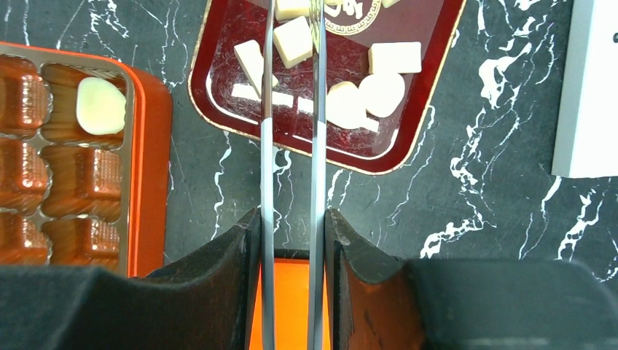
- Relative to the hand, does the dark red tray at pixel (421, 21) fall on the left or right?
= right
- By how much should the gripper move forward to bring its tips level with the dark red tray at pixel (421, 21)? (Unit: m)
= 0.161
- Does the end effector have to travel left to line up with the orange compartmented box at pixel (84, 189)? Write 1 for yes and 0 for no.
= 1
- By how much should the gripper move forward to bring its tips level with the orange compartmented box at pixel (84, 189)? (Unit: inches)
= 1.9
